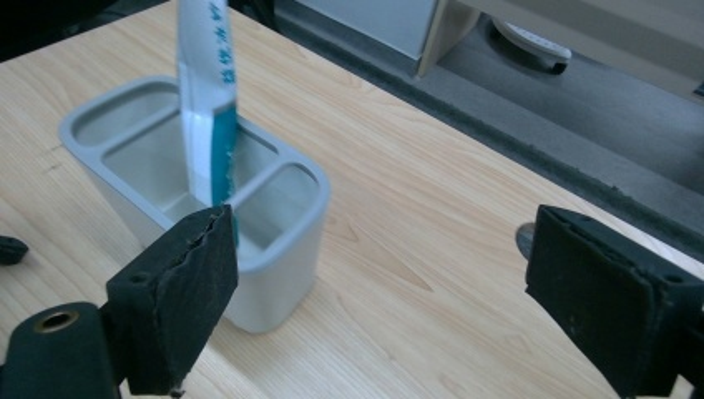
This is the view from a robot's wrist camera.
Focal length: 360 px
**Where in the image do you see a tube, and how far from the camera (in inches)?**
(206,92), 7.7 inches

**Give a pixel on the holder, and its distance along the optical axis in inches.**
(274,250), 6.6 inches

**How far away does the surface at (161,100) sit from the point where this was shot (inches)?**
It's roughly 9.4 inches from the lens.

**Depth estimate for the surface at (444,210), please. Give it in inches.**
It's 13.3 inches away.

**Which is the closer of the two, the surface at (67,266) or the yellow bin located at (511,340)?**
No yellow bin in view, so I can't say.

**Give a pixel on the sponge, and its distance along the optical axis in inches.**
No sponge in view, so I can't say.

